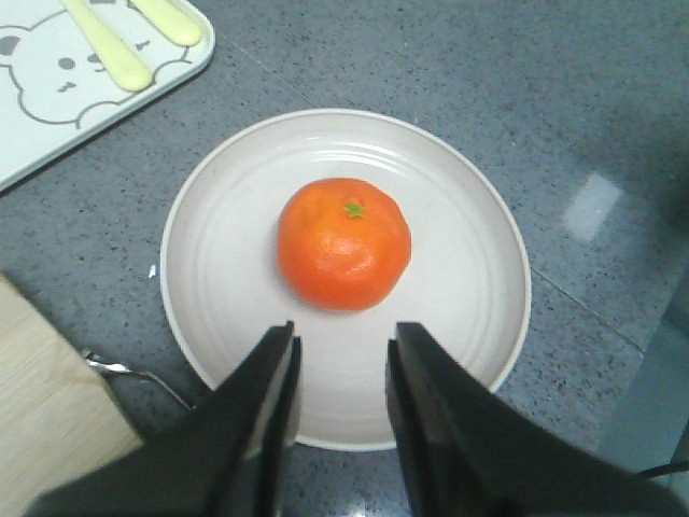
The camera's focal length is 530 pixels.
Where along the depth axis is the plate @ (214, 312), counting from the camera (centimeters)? 28.0 centimeters.
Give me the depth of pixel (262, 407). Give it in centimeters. 8.2 centimeters.
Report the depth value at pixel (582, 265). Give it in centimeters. 33.5 centimeters.
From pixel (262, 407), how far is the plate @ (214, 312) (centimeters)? 20.7 centimeters.
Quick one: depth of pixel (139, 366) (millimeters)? 265 millimeters.
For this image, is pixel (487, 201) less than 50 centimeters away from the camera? Yes.
